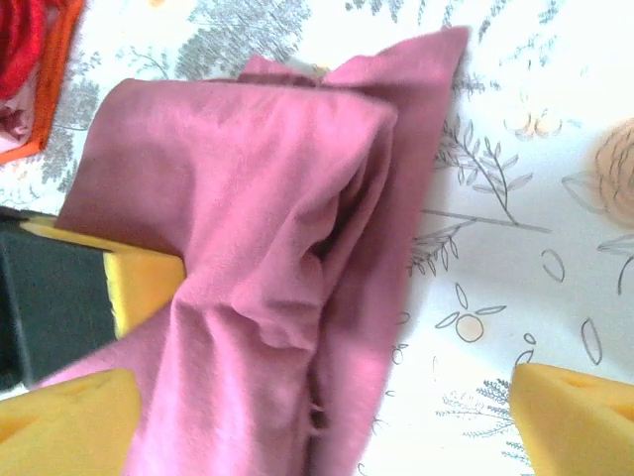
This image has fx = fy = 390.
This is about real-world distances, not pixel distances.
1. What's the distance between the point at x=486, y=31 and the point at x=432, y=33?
Best guess: 2.3 centimeters.
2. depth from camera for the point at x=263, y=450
Roughly 13.2 centimeters.
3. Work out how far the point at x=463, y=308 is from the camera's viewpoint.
13.5 centimeters.
